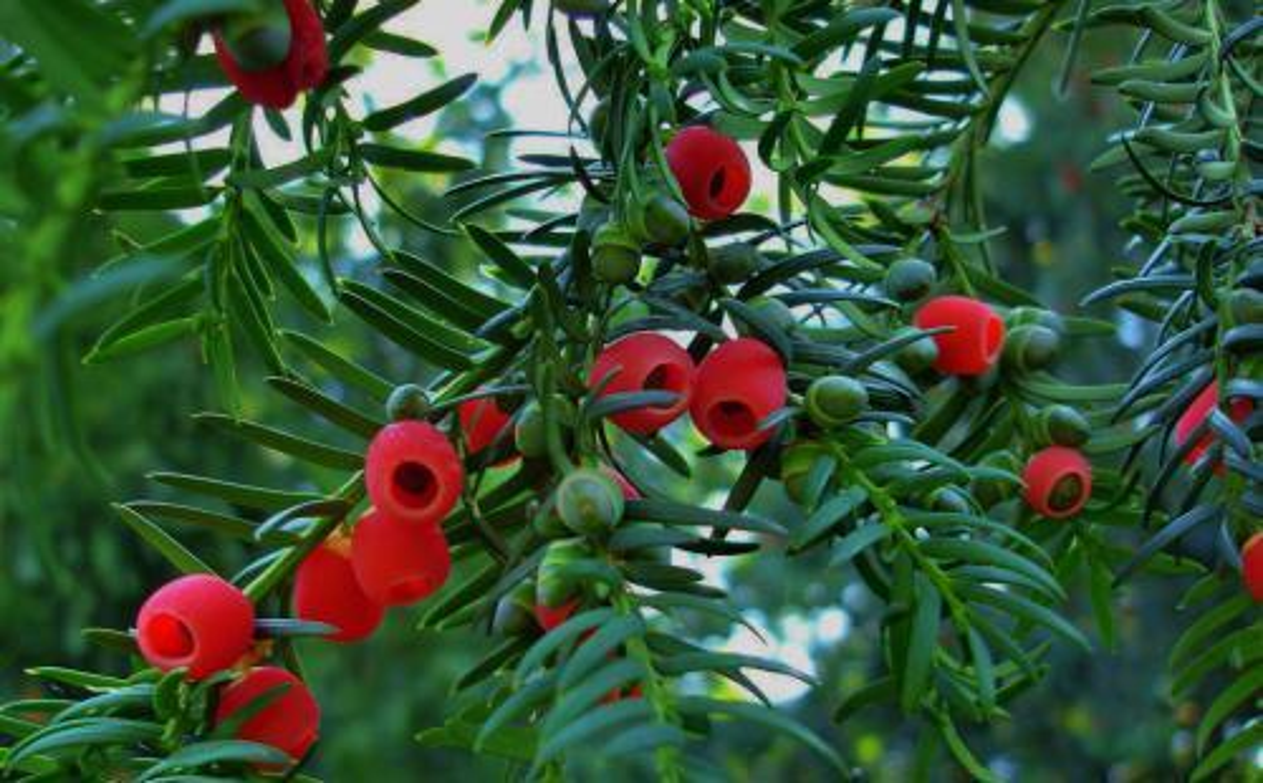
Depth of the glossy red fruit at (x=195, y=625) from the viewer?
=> about 26.6 centimeters
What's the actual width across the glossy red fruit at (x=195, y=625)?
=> about 1.0 centimeters
